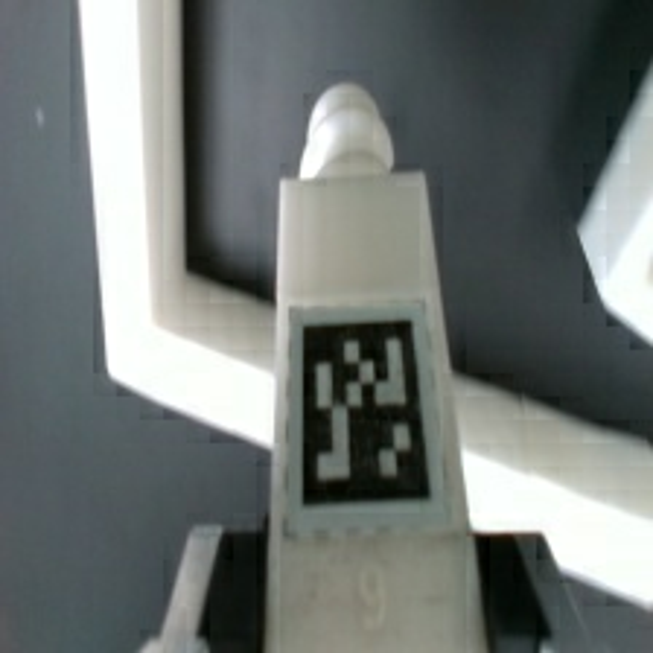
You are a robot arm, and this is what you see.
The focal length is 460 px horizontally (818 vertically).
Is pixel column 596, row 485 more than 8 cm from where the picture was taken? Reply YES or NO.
YES
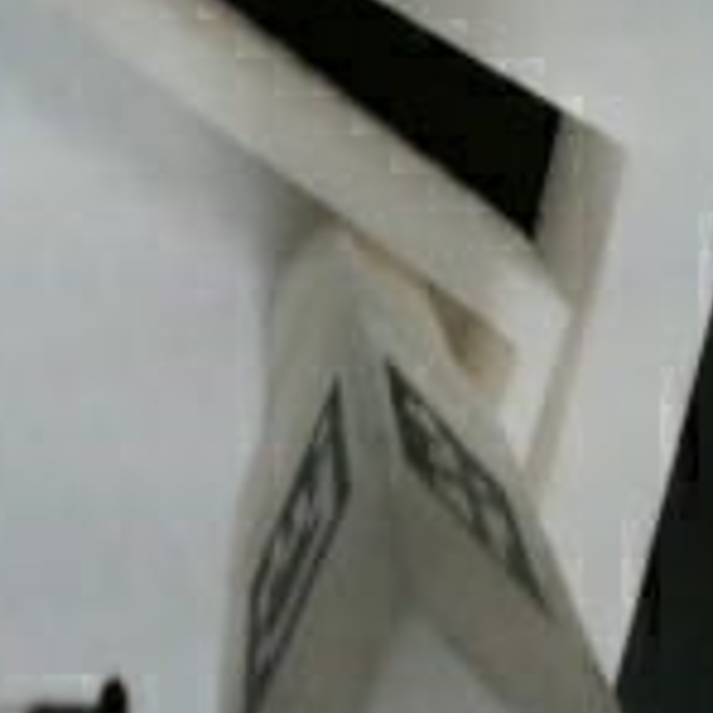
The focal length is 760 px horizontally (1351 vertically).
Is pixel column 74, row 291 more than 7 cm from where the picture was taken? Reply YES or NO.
YES
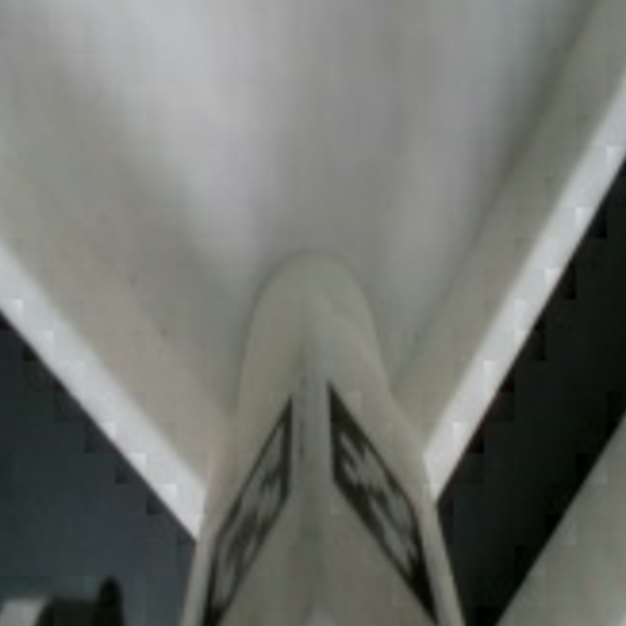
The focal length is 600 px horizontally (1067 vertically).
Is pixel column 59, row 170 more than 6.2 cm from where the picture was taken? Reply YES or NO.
YES
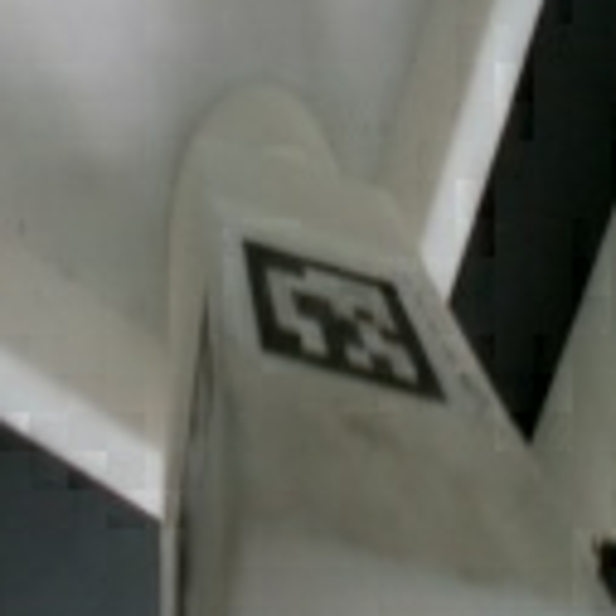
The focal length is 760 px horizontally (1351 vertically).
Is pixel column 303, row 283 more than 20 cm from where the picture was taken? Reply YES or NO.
NO
